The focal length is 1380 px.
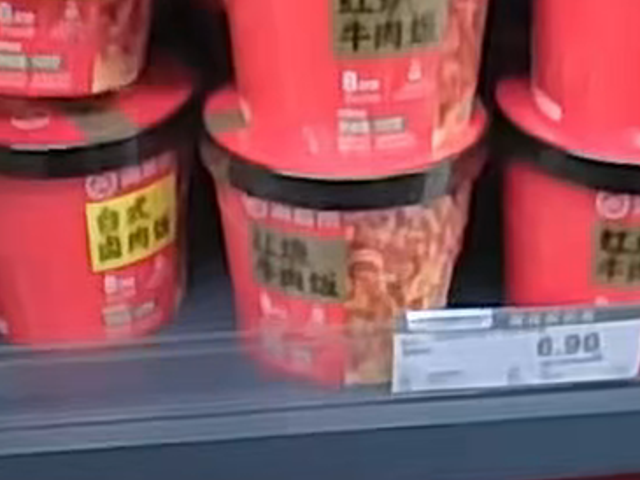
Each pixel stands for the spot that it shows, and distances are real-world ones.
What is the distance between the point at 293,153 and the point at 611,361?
151 millimetres

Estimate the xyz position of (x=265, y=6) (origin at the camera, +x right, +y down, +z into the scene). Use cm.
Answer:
(-2.0, -8.4, 50.8)

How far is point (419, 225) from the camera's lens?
523mm

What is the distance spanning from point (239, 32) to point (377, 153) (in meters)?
0.069

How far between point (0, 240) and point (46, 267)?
22 mm

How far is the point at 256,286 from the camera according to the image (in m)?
0.554

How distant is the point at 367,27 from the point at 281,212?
0.266 ft

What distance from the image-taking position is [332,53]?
49.2 centimetres

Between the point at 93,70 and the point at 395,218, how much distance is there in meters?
0.128

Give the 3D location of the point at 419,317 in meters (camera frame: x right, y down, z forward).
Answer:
(0.039, 0.030, 0.533)

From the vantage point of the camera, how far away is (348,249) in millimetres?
523

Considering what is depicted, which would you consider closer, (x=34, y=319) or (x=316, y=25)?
(x=316, y=25)

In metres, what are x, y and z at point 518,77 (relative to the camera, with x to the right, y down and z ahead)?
(0.079, -0.064, 0.556)

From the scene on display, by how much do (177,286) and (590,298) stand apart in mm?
177

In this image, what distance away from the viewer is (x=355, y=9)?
47.8 centimetres

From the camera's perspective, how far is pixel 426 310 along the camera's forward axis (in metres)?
0.546

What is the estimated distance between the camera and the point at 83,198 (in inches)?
21.39

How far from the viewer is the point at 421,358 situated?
537 millimetres

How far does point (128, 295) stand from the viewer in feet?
1.889
